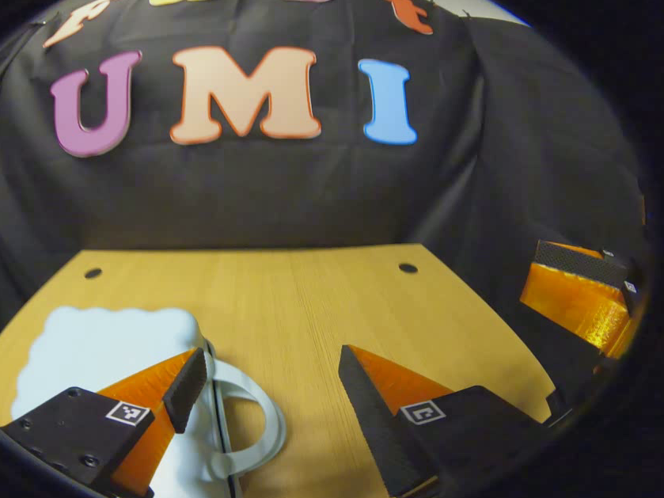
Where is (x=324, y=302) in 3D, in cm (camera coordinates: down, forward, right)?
(11.9, 49.3, -1.2)

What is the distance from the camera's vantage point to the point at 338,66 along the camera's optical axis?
45.0 centimetres

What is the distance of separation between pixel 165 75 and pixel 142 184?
306 millimetres

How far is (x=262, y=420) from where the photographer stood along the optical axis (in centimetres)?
24.2

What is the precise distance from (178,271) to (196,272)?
0.047 metres

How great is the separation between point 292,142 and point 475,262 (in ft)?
2.475

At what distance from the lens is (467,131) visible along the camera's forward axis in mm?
620

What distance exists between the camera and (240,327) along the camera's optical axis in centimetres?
39.5

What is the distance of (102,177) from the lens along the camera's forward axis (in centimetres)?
40.1

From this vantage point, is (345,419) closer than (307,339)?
Yes

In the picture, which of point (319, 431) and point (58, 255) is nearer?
point (319, 431)

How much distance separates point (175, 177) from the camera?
47.5 centimetres

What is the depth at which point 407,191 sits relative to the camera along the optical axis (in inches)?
26.43

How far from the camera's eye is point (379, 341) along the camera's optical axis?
0.409m

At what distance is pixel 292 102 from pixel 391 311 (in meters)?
0.541

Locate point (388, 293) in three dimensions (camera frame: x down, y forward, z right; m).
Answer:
(0.108, 0.542, 0.128)

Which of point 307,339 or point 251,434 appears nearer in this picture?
point 251,434

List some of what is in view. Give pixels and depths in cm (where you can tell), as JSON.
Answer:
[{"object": "looped handle", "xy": [251, 426], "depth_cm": 23.0}, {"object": "suitcase", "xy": [100, 354]}, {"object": "wooden table", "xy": [306, 307], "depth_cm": 47.1}]
